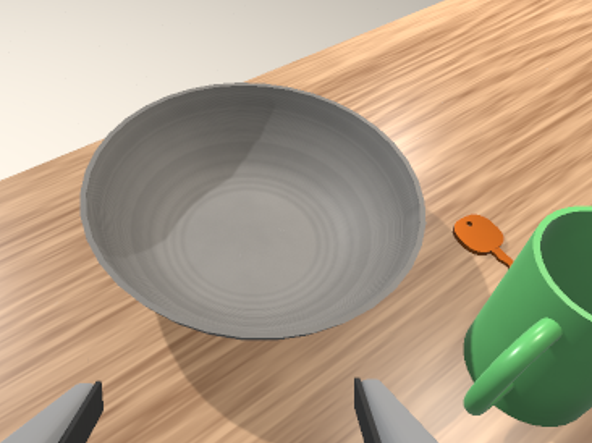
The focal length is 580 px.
Q: Along the direction of approach, how far does the key lie ahead of the tips in inches?
A: 9.2 in
Q: How far ahead of your fingertips is the bowl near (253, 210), counting only the way the gripper faces in inches?
A: 9.3 in
Q: For a student exercise: find the displacement, in the gripper frame, from the fingertips to pixel (418, 416). [inches]
A: 3.2 in right, then 3.5 in down, then 5.7 in forward
Q: Does the key lie left or right of the jaws?
A: right
Q: How far left or right, up or down, and forward or back must the fingertips move to reach pixel (342, 99) in inches?
A: 2.5 in right, then 2.5 in up, then 13.3 in forward
Q: Left or right of the claw is the mug?
A: right
